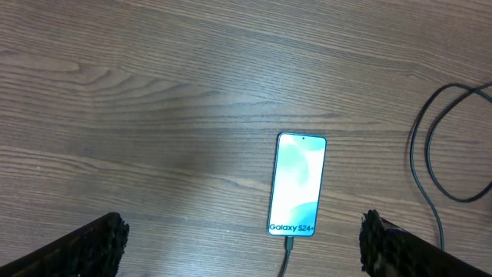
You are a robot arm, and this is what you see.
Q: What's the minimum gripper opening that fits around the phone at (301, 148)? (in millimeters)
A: Maybe 73 millimeters.
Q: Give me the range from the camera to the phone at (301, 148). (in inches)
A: Looks like 14.7 inches.
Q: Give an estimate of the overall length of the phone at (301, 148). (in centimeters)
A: About 15.7 centimeters.
